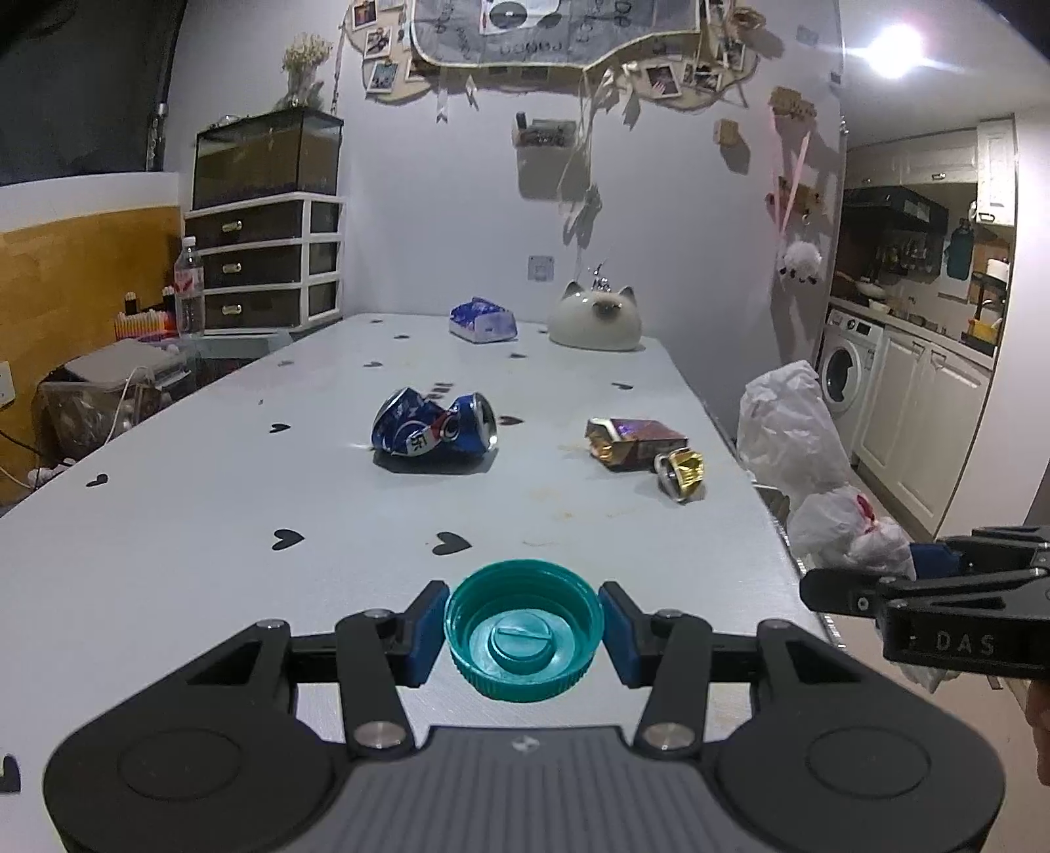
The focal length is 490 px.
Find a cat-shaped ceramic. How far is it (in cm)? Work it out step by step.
Pixel: (595, 319)
Endpoints: (550, 314), (642, 321)
Size in pixels = √((642 − 550)² + (321 − 314)²) = 92 px
Physical size ≈ 17.1 cm
Depth = focal length × physical size ÷ size in pixels = 490 × 17.1 ÷ 92 = 91.1 cm
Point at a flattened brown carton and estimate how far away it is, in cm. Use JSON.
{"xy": [632, 441], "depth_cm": 43.7}
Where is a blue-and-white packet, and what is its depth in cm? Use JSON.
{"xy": [482, 320], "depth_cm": 83.0}
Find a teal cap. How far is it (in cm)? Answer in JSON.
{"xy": [523, 632], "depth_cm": 13.1}
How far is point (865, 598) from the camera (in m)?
0.145
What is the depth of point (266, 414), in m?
0.507
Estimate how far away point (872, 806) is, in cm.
3.6
